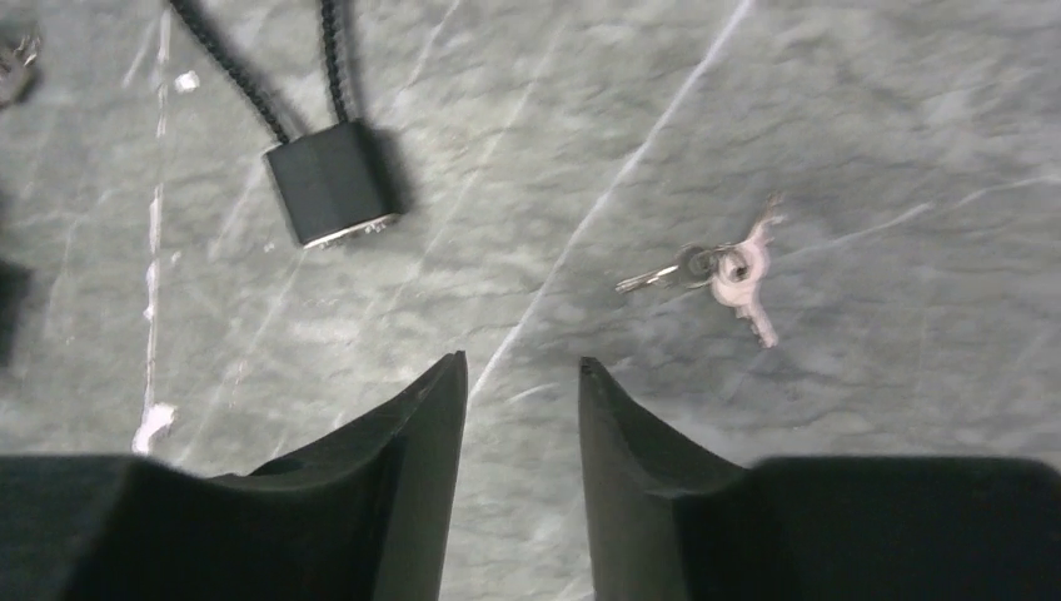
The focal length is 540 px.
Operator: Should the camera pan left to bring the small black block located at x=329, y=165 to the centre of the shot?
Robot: yes
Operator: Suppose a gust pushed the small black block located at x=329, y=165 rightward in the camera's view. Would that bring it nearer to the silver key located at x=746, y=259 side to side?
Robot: yes
